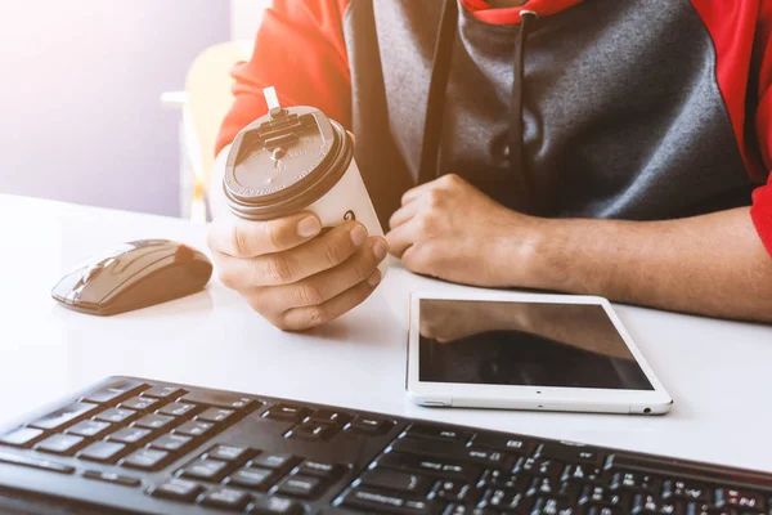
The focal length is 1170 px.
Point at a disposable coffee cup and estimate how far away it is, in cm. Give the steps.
Location: (297, 170)
Opposite edges: (233, 140), (377, 215)
Span in the image = sqrt((377 - 233)^2 + (215 - 140)^2) = 162 px
Actual span: about 11.4 cm
Distance from the camera = focal length * actual span / span in the image = 1170 * 11.4 / 162 = 82.3 cm
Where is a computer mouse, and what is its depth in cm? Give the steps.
Location: (134, 277)
Opposite edges: (52, 295), (210, 262)
Span in the image = sqrt((210 - 52)^2 + (295 - 262)^2) = 161 px
Actual span: about 13.1 cm
Distance from the camera = focal length * actual span / span in the image = 1170 * 13.1 / 161 = 95.2 cm
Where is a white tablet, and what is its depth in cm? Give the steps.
Location: (528, 354)
Opposite edges: (409, 339), (654, 375)
Span in the image = sqrt((654 - 409)^2 + (375 - 339)^2) = 248 px
Actual span: about 17.3 cm
Distance from the camera = focal length * actual span / span in the image = 1170 * 17.3 / 248 = 81.6 cm
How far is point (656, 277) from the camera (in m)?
0.982
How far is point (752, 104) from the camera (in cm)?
107.8
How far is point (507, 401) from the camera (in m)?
0.748
